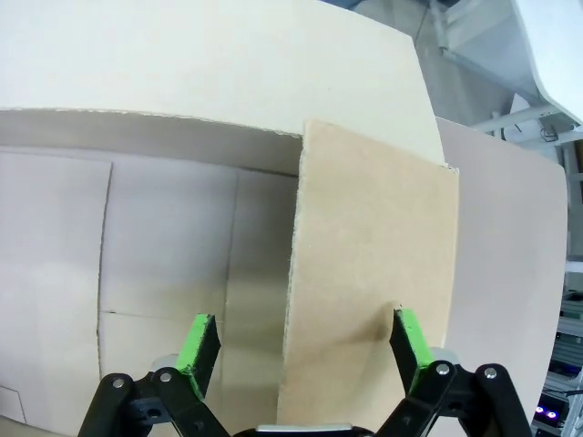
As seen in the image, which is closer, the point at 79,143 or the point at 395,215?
the point at 395,215

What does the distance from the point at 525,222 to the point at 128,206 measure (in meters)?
0.455

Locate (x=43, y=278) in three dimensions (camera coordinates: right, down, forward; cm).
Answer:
(-19.5, 4.1, 20.4)

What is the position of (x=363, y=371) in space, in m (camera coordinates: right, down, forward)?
(0.033, 0.069, 0.144)

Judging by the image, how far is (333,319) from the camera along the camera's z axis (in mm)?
134

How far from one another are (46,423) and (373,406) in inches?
10.96

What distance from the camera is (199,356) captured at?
11.1 cm

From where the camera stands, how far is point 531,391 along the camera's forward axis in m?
0.388

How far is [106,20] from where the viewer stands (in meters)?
0.146

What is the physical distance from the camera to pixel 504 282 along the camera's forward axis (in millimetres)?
349

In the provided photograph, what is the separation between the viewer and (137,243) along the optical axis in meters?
0.229

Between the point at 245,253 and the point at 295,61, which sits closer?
the point at 295,61

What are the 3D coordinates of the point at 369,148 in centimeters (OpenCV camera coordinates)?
(3.5, -3.5, 14.5)

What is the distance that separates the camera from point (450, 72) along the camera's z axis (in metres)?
1.389

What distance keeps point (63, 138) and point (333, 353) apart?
217 millimetres

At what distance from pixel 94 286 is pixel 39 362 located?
9.2 cm

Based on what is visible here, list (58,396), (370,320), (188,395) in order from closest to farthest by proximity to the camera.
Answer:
(188,395) → (370,320) → (58,396)

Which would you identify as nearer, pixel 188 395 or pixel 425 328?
pixel 188 395

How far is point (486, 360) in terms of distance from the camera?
343 mm

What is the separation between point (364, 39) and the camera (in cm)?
20.3

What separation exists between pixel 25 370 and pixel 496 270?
0.503 m

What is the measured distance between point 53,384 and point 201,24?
0.295 m

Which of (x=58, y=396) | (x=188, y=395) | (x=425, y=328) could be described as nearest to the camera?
(x=188, y=395)
